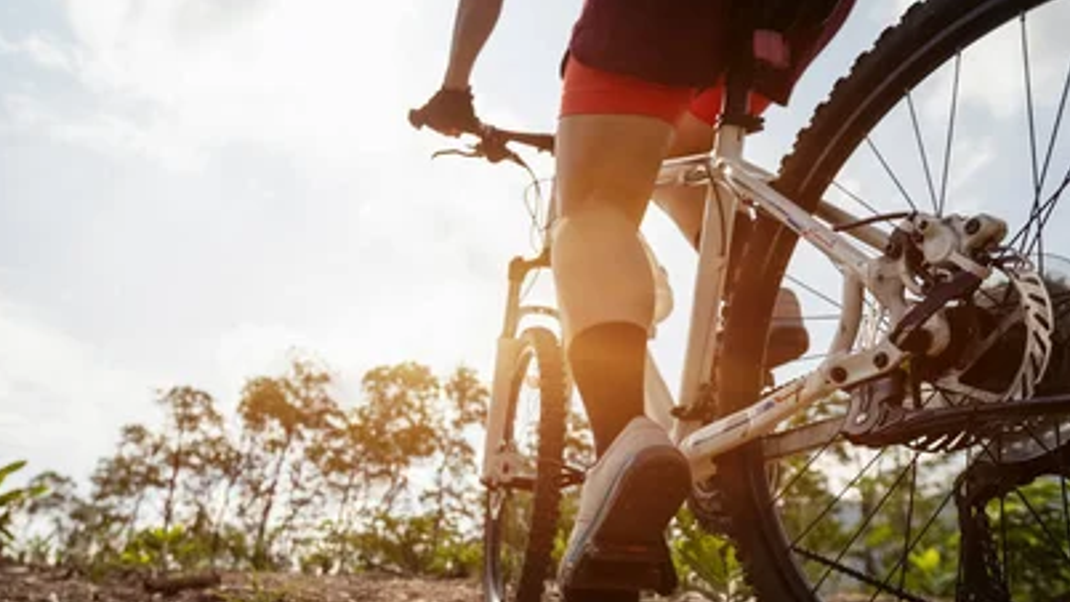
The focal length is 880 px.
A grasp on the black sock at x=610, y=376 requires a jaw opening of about 9.3 centimetres.
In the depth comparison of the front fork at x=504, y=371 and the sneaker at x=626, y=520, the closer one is the sneaker.
